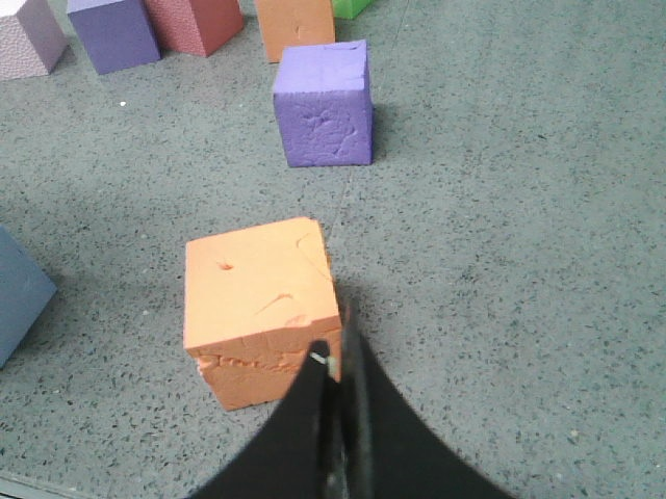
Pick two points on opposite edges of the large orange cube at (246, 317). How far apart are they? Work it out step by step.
True size ≈ 6.3 cm
Edges: (184, 331), (336, 298)
Size in pixels = √((336 - 184)² + (331 - 298)²) = 156 px
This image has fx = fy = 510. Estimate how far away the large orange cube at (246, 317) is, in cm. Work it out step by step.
Distance from the camera = focal length × true size / size in pixels = 510 × 6.3 / 156 = 20.6 cm
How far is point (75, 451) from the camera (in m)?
0.243
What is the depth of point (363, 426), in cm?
7.8
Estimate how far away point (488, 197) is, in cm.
32.1
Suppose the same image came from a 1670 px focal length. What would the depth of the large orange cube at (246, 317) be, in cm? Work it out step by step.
Distance from the camera = focal length × true size / size in pixels = 1670 × 6.3 / 156 = 67.4 cm
